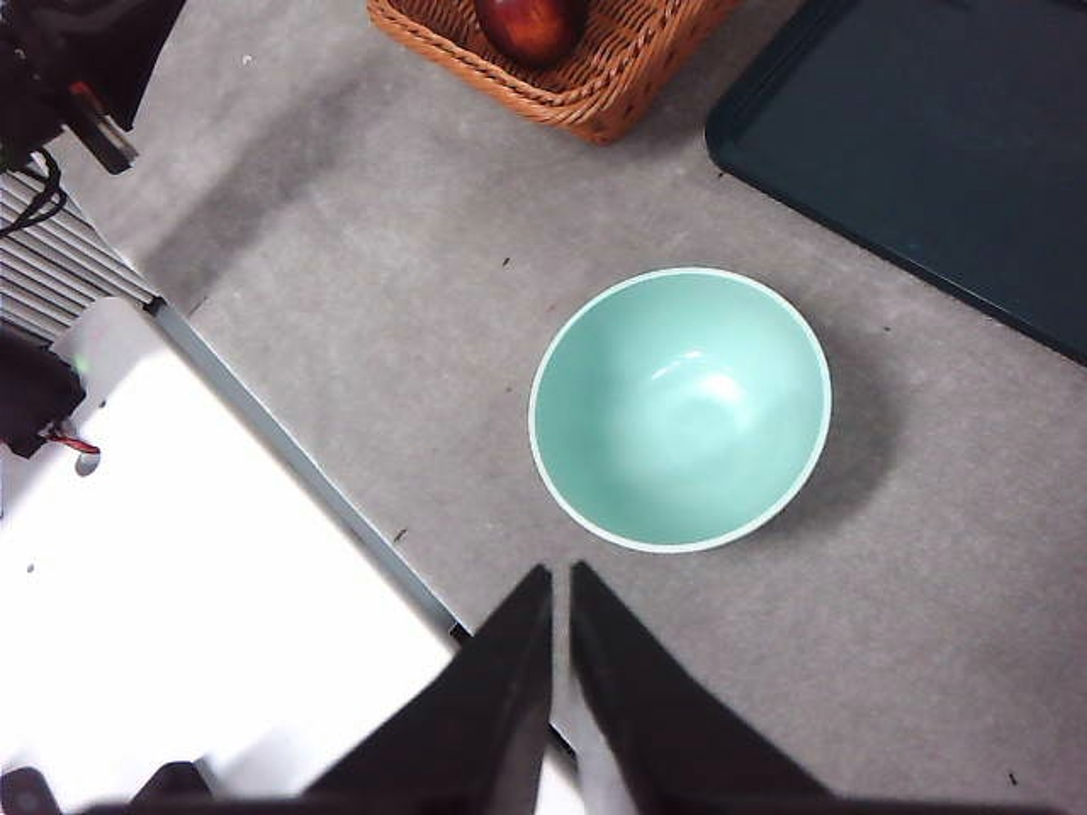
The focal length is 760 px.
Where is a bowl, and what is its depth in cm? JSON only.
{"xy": [681, 398], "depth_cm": 35.9}
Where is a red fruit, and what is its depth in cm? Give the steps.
Position in the image: (534, 33)
Endpoints: (486, 33), (581, 33)
Apparent span = 581 - 486 = 95 px
Physical span ≈ 5.3 cm
Depth = focal length * physical span / apparent span = 760 * 5.3 / 95 = 42.4 cm
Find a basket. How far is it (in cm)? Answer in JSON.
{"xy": [598, 92], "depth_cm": 36.3}
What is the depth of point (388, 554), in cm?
38.5
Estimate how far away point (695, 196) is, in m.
0.397
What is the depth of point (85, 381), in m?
0.502
